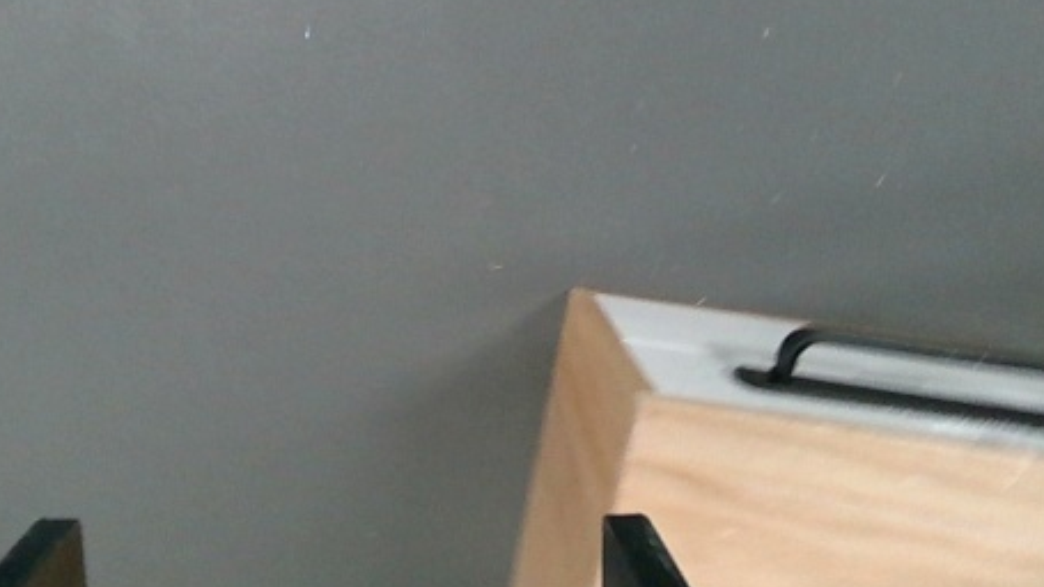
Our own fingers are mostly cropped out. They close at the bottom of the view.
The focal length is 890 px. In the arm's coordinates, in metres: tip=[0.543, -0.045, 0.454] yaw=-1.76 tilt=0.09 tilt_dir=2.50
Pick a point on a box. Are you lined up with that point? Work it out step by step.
Box: pixel (808, 551)
Where the gripper would land: (413, 215)
Error right in the picture: about 0.197 m
Error up in the picture: about -0.139 m
Picture right, in the arm's axes = (cos(yaw), sin(yaw)) = (cos(-1.76), sin(-1.76)) = (-0.188, -0.982)
Picture up, in the arm's axes = (-sin(yaw), cos(yaw)) = (0.982, -0.188)
Move = error right * picture right + error up * picture up = 0.197 * (-0.188, -0.982) + (-0.139) * (0.982, -0.188) = (-0.174, -0.167) m
Target = tip + move = (0.543, -0.045) + (-0.174, -0.167) = (0.369, -0.212) m
Length of the move = sqrt((-0.174)^2 + (-0.167)^2) = 0.241 m
Lined up (within 0.02 m)? 0.241 >= 0.02, so no
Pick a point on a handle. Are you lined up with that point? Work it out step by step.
Handle: pixel (930, 402)
Where the gripper would land: (413, 215)
Error right in the picture: about 0.281 m
Error up in the picture: about -0.084 m
Picture right, in the arm's axes = (cos(yaw), sin(yaw)) = (cos(-1.76), sin(-1.76)) = (-0.188, -0.982)
Picture up, in the arm's axes = (-sin(yaw), cos(yaw)) = (0.982, -0.188)
Move = error right * picture right + error up * picture up = 0.281 * (-0.188, -0.982) + (-0.084) * (0.982, -0.188) = (-0.135, -0.260) m
Target = tip + move = (0.543, -0.045) + (-0.135, -0.260) = (0.408, -0.305) m
Length of the move = sqrt((-0.135)^2 + (-0.260)^2) = 0.293 m
Lined up (within 0.02 m)? 0.293 >= 0.02, so no
